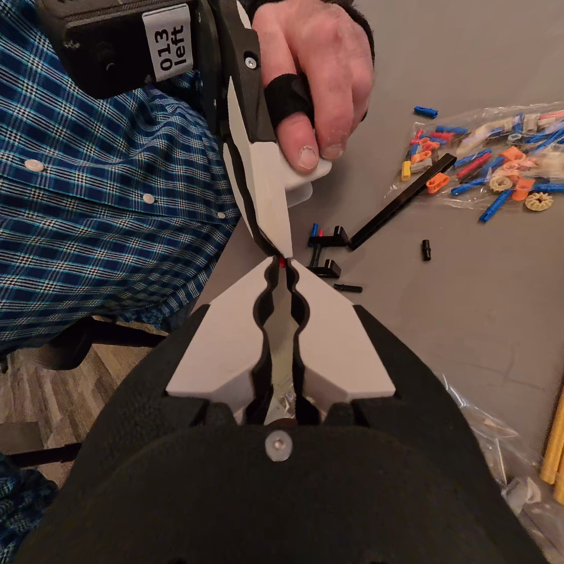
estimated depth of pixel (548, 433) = 0.12 m
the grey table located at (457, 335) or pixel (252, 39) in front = pixel (252, 39)
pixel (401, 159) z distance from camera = 0.22 m
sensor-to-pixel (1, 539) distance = 0.19 m
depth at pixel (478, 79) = 0.21 m
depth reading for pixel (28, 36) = 0.18 m
